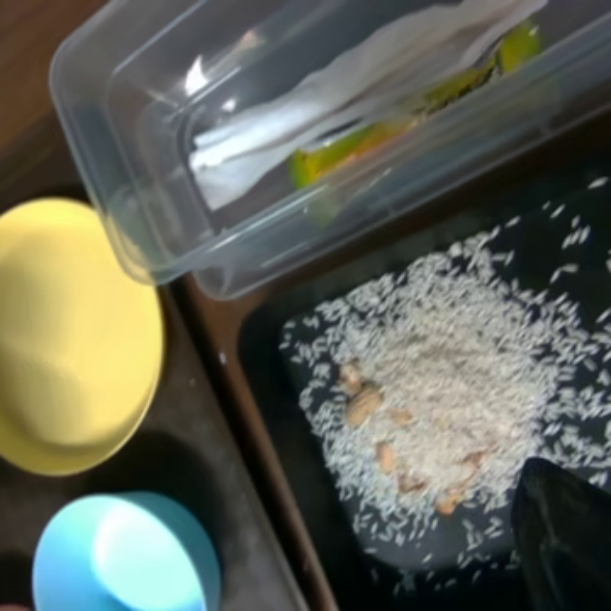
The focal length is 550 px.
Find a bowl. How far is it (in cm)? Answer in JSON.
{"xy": [126, 550], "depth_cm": 36.2}
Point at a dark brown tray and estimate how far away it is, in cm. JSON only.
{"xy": [179, 460], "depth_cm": 35.0}
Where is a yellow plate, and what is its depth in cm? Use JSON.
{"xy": [55, 321], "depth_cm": 38.6}
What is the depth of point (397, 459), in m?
0.29
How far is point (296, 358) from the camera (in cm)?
32.2
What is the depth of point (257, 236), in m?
0.24
